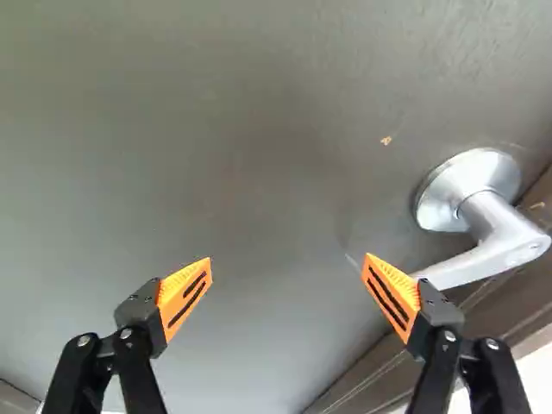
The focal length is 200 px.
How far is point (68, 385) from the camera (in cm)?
7.9
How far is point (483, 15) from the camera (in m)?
0.12
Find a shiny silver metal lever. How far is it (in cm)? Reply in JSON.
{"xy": [467, 194], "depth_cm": 17.1}
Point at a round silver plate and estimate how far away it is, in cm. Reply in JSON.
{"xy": [478, 170], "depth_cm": 16.4}
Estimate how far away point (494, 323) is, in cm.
20.1
